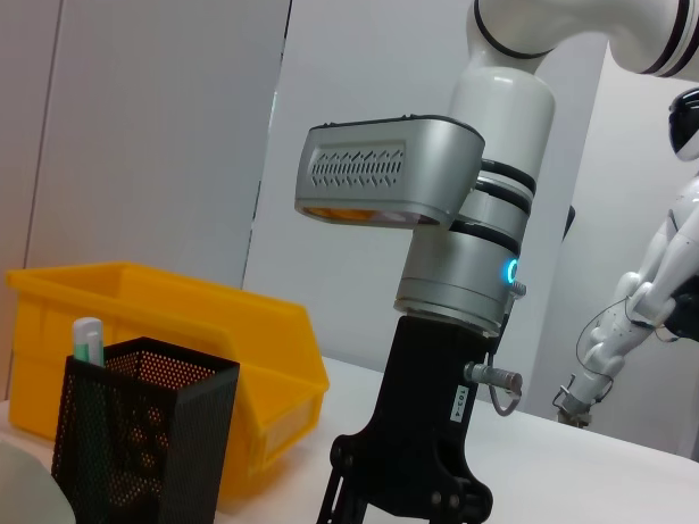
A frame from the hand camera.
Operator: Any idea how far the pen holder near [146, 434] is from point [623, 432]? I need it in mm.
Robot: 2404
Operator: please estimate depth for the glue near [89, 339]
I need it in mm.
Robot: 382
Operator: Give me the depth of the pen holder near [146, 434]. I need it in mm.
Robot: 362
